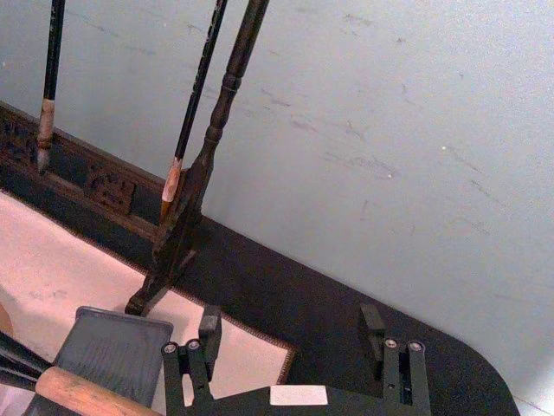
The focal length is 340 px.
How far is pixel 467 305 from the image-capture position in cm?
43.3

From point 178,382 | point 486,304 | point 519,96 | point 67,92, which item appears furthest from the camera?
point 67,92

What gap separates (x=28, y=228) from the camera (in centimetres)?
34.3

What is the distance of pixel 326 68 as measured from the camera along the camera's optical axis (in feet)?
1.255

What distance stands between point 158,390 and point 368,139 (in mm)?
324

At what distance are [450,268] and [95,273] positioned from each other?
15.86 inches

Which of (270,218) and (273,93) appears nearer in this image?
(273,93)

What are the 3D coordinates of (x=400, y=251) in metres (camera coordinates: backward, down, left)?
(-0.431, 0.055, -0.159)

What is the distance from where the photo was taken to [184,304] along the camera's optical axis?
328mm

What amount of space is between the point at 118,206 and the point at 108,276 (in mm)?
69

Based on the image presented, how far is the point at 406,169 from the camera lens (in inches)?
15.62

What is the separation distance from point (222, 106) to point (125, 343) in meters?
0.179

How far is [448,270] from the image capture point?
42.4 centimetres

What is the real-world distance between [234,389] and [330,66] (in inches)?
13.26

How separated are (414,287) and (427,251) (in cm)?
5.3

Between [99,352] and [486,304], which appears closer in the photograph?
[99,352]

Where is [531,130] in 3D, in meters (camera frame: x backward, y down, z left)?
(-0.352, -0.082, -0.268)

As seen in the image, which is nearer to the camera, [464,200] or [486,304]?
[464,200]

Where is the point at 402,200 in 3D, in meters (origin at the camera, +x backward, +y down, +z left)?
(-0.410, -0.010, -0.153)

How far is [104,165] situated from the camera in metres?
0.302

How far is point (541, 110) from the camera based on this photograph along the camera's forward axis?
0.344m

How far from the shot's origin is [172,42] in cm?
41.6

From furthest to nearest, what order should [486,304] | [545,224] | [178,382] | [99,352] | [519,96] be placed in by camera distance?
[486,304], [545,224], [519,96], [99,352], [178,382]
